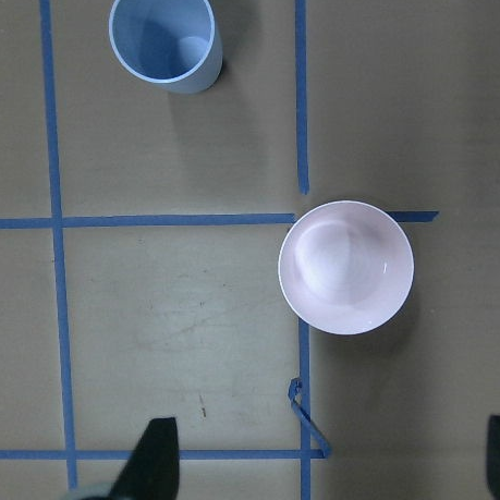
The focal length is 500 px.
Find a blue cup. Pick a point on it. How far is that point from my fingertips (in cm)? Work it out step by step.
Where the fingertips would meet: at (334, 421), depth ≈ 16.0 cm
Blue cup: at (163, 28), depth ≈ 44.2 cm
Ahead = object depth - fingertip depth = 44.2 - 16.0 = 28.2 cm
Right of the fingertips ≈ -12.9 cm
Down from the fingertips ≈ -24.2 cm
Total distance = √(ahead² + right² + down²) = √(28.2² + (-12.9)² + (-24.2)²) = 39.3 cm
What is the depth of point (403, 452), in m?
0.506
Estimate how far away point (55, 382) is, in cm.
50.5
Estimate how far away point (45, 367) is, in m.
0.503
